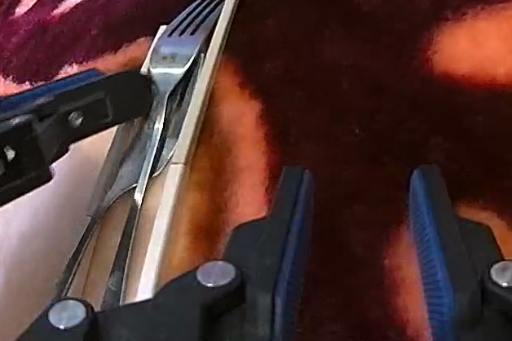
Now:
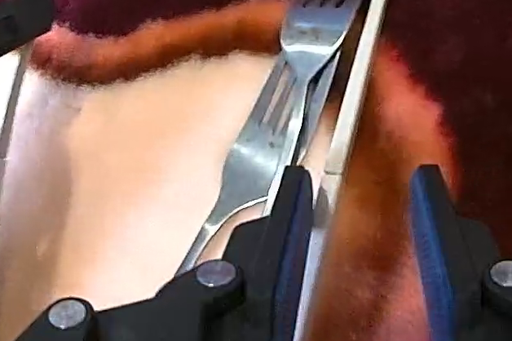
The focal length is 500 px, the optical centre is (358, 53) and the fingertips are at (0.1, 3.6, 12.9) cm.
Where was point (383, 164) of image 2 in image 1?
[215, 155]
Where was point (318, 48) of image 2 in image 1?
[174, 69]
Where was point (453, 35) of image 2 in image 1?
[279, 47]
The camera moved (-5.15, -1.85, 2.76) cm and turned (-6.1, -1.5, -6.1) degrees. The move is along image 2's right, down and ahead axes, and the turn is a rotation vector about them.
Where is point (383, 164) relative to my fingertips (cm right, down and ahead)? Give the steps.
In image 1: (215, 155)
Lens distortion: small
With the camera's turn undone = (215, 155) rotated by (6.1, 1.5, 6.1) degrees = (224, 85)
Parallax in x = 224 − 383 = -159 px
Pixels from centre = 224 − 358 = -134 px
Depth = (focal length × move right − pixels from centre × move ahead) / parallax = (500 × (-5.15) − (-134) × 2.76) / (-159) = (-2575 − (-369.84)) / (-159) = -2205.16 / (-159) = 13.9 cm
Right of the camera = (x − centre x) × depth / focal length = (383 − 358) × 13.9 / 500 = 0.7 cm
Down from the camera = (y − centre y) × depth / focal length = (164 − 53) × 13.9 / 500 = 3.1 cm
Offset = (right, down, depth) − fingertips = (0.7, 3.1, 13.9) − (0.1, 3.6, 12.9) = (0.6, -0.5, 1.0) cm
Would closing now pinch that exact spot? maybe
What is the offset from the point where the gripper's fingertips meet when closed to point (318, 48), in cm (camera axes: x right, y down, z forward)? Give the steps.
In image 1: (174, 69)
Lens distortion: too large to triangulate
Depth by eye ≈ 15.1 cm
Right of the camera = (x − centre x) × depth / focal length = (318 − 358) × 15.1 / 500 = -1.2 cm
Down from the camera = (y − centre y) × depth / focal length = (48 − 53) × 15.1 / 500 = -0.2 cm
Offset = (right, down, depth) − fingertips = (-1.2, -0.2, 15.1) − (0.1, 3.6, 12.9) = (-1.3, -3.8, 2.2) cm
Would closing now pinch that exact spot? no
